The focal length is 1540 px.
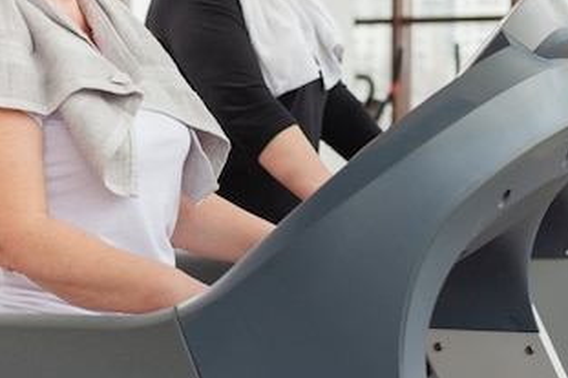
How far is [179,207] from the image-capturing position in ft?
5.42

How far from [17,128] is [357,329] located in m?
0.42

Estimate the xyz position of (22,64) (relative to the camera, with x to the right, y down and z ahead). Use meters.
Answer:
(-0.23, -0.11, 1.37)

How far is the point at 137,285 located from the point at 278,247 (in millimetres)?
219

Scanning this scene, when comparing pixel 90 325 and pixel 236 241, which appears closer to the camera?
pixel 90 325

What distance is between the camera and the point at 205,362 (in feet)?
3.64

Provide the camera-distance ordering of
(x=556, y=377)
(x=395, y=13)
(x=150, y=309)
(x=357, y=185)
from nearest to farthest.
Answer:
(x=357, y=185) < (x=150, y=309) < (x=556, y=377) < (x=395, y=13)

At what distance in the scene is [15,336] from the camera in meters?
1.14

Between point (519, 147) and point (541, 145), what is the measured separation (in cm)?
4

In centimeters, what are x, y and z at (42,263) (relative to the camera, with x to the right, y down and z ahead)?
(-20, 6, 130)

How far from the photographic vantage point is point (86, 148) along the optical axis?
54.2 inches

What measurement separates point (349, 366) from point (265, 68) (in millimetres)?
1402

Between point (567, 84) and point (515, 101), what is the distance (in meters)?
0.08

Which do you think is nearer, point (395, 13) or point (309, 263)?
point (309, 263)

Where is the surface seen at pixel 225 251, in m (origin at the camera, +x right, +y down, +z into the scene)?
(-0.06, 0.07, 1.67)

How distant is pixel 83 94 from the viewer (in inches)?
54.8

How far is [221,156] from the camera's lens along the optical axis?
1.62m

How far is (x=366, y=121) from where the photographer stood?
8.73ft

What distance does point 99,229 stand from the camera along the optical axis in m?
1.44

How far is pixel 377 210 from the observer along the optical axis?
1067 mm

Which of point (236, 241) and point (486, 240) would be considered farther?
point (236, 241)

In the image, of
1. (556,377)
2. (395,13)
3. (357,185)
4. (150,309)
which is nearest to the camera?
(357,185)

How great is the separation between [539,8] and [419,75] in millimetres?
7124
